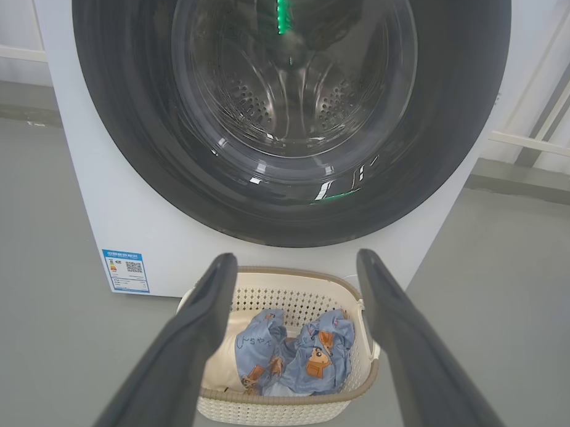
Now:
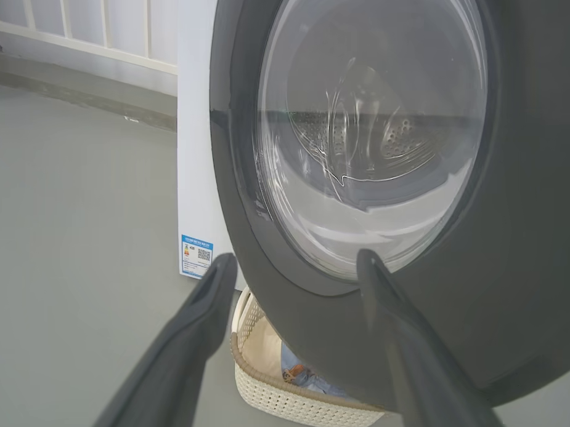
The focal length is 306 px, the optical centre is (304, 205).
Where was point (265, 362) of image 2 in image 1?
[221, 372]
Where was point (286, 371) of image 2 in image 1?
[244, 377]
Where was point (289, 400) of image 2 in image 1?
[251, 409]
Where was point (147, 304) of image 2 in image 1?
[78, 334]
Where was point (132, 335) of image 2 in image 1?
[64, 373]
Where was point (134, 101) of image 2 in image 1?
[36, 103]
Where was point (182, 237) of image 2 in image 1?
[103, 251]
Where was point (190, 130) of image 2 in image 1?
[80, 126]
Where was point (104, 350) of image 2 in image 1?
[32, 397]
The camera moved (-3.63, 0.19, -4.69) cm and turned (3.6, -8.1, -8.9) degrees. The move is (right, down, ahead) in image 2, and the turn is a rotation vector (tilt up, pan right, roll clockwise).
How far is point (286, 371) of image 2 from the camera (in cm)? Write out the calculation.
In image 1: (244, 377)
Lens distortion: small
Without the rotation = (244, 377) rotated by (-3.6, 8.1, 8.9) degrees = (259, 390)
Disparity in x = 259 - 286 = -27 px
Pixels from centre = 259 - 304 = -45 px
Depth = (focal length * move right - pixels from centre * move ahead) / disparity = (306 * (-3.63) - (-45) * (-4.69)) / (-27) = (-1110.78 - 211.05) / (-27) = -1321.83 / (-27) = 49.0 cm
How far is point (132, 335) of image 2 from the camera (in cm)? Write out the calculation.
In image 1: (64, 373)
Lens distortion: too large to triangulate
Depth by eye ~ 55.0 cm
